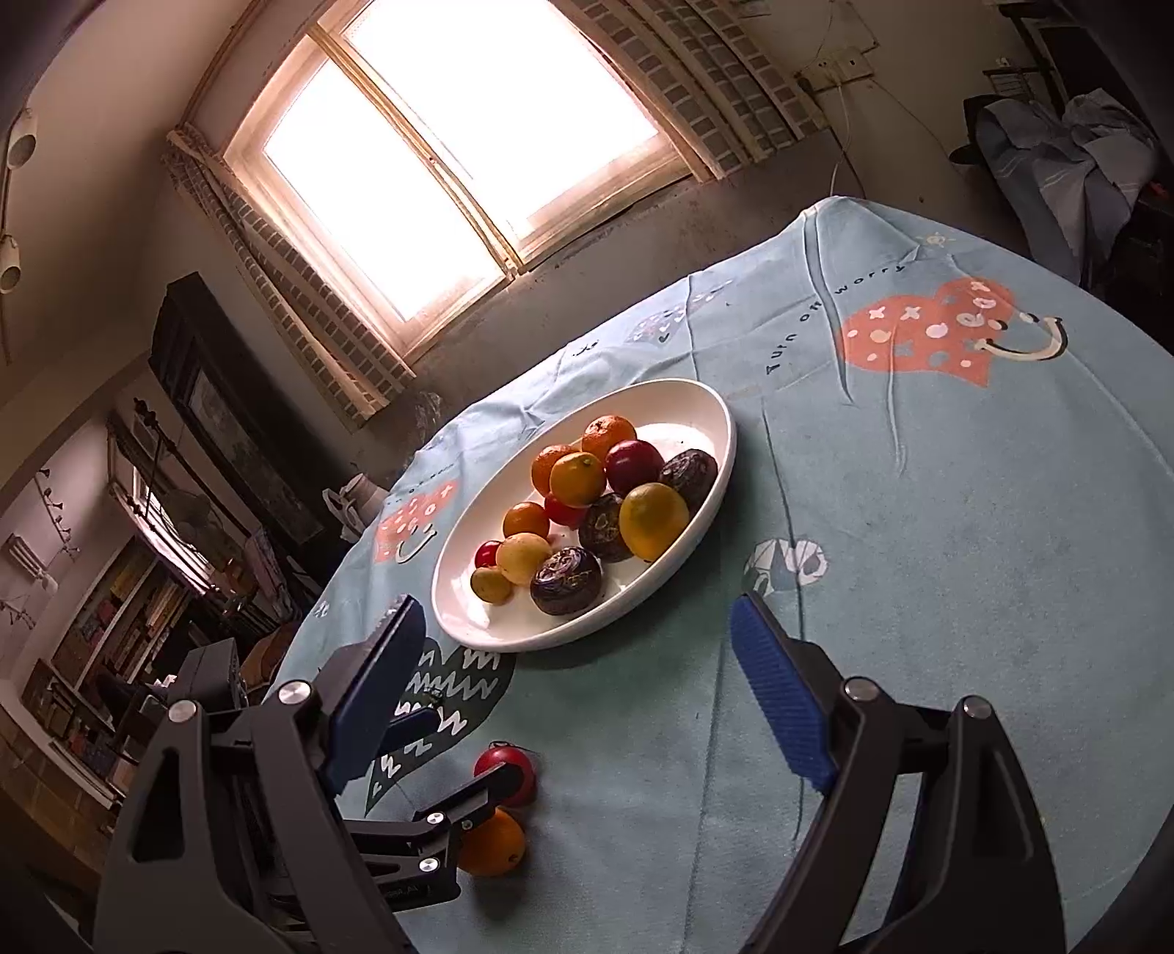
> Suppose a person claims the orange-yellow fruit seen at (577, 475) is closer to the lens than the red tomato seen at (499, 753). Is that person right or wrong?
wrong
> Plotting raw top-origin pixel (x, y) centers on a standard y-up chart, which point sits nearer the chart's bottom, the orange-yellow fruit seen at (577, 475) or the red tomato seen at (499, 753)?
the orange-yellow fruit
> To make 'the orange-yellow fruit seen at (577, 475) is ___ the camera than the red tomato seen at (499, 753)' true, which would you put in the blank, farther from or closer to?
farther from
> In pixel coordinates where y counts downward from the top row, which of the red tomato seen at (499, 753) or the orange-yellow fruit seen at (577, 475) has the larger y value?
the red tomato
